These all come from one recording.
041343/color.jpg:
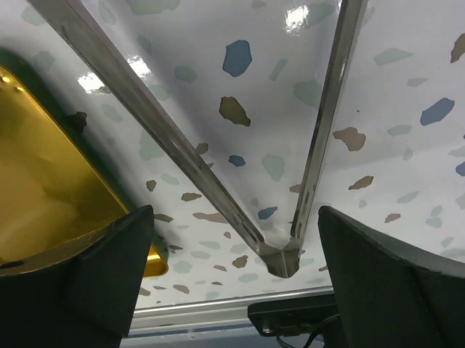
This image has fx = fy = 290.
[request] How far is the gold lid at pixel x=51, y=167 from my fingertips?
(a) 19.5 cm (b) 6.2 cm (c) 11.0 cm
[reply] c
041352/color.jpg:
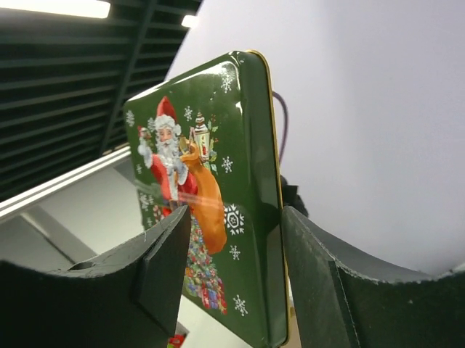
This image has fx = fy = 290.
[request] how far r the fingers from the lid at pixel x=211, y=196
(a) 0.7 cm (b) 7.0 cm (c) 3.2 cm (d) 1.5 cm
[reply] c
